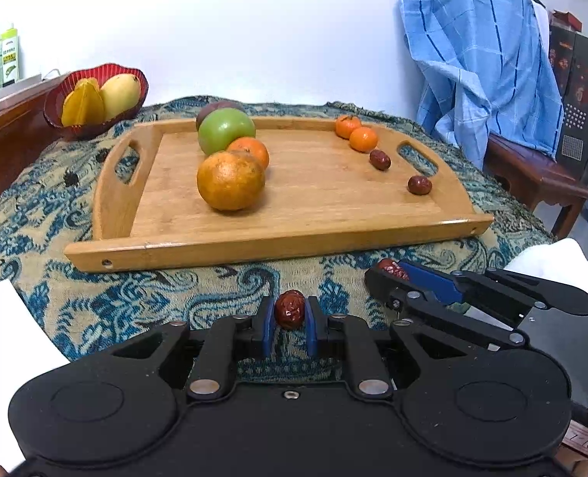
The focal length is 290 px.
Q: Which is more close to camera, point (x=519, y=126) or point (x=257, y=239)?
A: Point (x=257, y=239).
Q: Tell me the distance between the camera and point (x=78, y=93). Round it.
A: 31 centimetres.
Q: Point (x=284, y=154) or point (x=57, y=215): which one is farther away from the camera?
A: Point (x=284, y=154).
Q: How far from the camera would you say point (x=403, y=270) is? Round it.
A: 19 centimetres.
Q: Report the depth value at point (x=529, y=282). Round it.
A: 14 centimetres.
Q: Estimate the distance that separates point (x=403, y=270) and point (x=257, y=239). Round it.
A: 10 centimetres.
